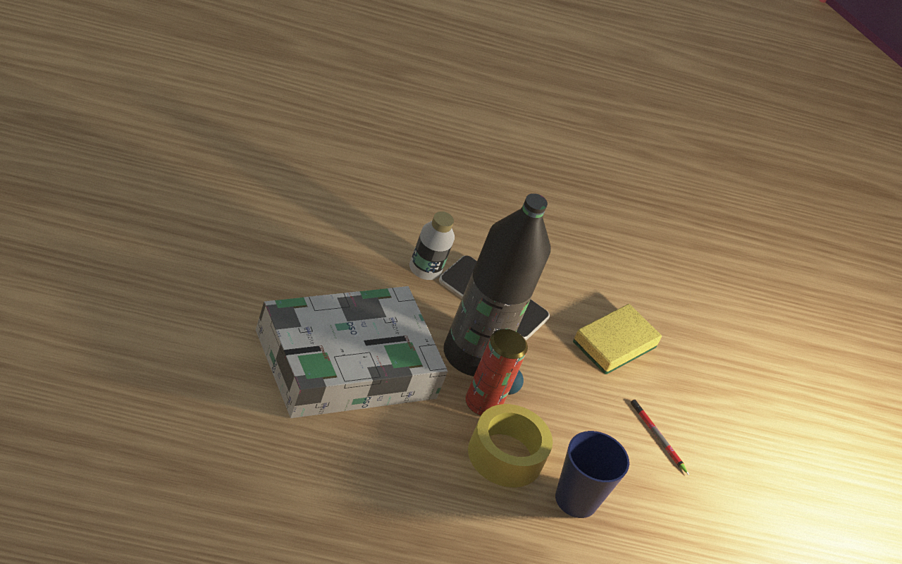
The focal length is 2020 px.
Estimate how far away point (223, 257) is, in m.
2.879
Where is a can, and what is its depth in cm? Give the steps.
Position in the image: (496, 370)
Edge pixels: (478, 365), (514, 380)
Size in the image = sqrt((514 - 478)^2 + (380 - 365)^2) = 39 px
Physical size: about 5.3 cm
Distance from the camera = focal length * physical size / size in the image = 2020 * 5.3 / 39 = 274.5 cm
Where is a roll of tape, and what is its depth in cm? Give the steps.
Position in the image: (502, 462)
Edge pixels: (492, 481), (527, 409)
Size in the image = sqrt((527 - 492)^2 + (481 - 409)^2) = 80 px
Physical size: about 11.5 cm
Distance from the camera = focal length * physical size / size in the image = 2020 * 11.5 / 80 = 290.4 cm
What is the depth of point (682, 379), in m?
2.958
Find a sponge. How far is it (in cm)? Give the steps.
Position in the image: (616, 338)
Edge pixels: (604, 315), (629, 361)
Size in the image = sqrt((629 - 604)^2 + (361 - 315)^2) = 52 px
Physical size: about 8.1 cm
Distance from the camera = focal length * physical size / size in the image = 2020 * 8.1 / 52 = 314.7 cm
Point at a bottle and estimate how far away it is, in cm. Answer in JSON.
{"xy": [433, 247], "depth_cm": 290.9}
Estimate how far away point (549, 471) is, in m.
2.769
